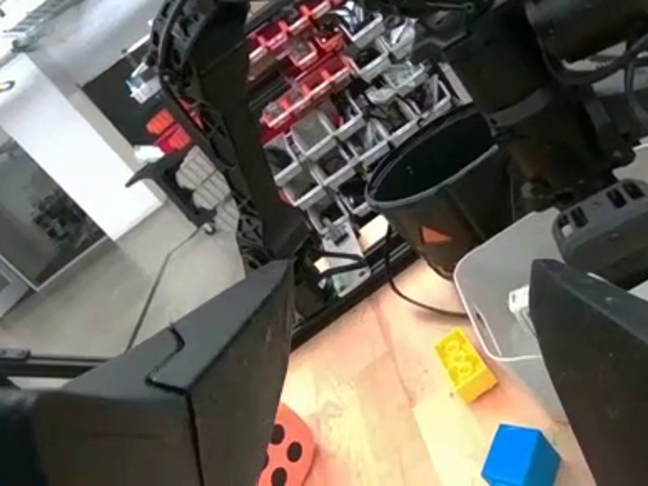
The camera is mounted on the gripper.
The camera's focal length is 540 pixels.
Panning which way, right or left, would be sensible if you want the yellow block at x=473, y=378 centred in the shot? Return JSON.
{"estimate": "right"}
Would the horizontal pixel coordinate of the centre be larger than that of the yellow block at x=473, y=378? Return JSON.
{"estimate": "no"}
